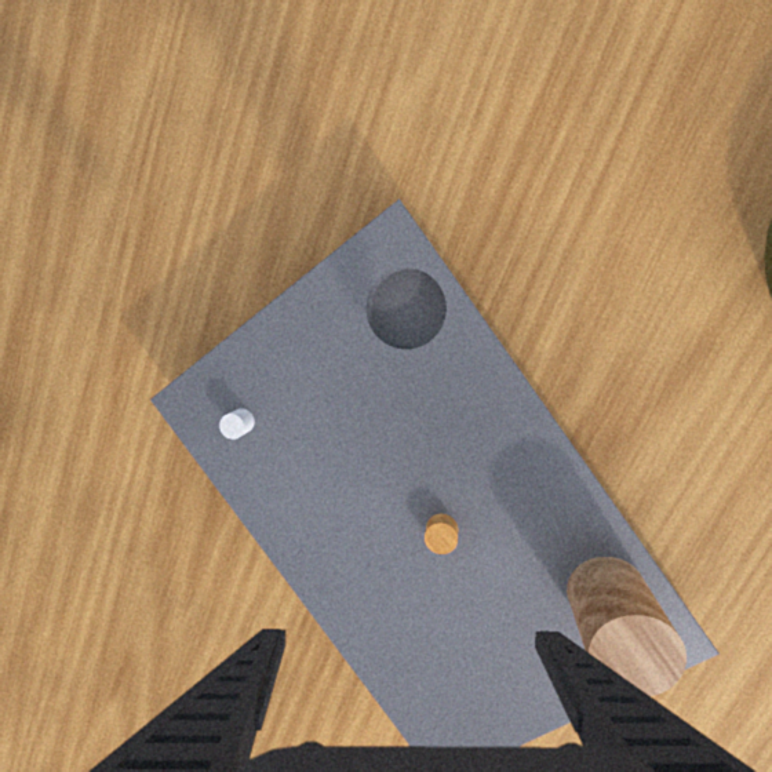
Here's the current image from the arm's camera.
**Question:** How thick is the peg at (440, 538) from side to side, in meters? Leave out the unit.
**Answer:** 0.012

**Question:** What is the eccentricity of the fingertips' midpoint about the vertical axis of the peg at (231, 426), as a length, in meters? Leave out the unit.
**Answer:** 0.081

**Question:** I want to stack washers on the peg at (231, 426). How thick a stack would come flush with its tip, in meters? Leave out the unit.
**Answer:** 0.009

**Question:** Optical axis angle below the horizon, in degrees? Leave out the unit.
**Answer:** 76

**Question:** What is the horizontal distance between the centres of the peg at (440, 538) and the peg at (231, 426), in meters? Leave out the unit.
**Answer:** 0.086

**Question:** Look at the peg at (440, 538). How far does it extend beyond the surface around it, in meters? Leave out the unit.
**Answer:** 0.008

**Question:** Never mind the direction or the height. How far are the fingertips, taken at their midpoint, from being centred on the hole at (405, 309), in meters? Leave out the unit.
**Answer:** 0.079

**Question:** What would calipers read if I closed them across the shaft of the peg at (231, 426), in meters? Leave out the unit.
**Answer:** 0.009

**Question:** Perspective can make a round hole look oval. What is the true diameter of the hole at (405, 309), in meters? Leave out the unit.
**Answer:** 0.028

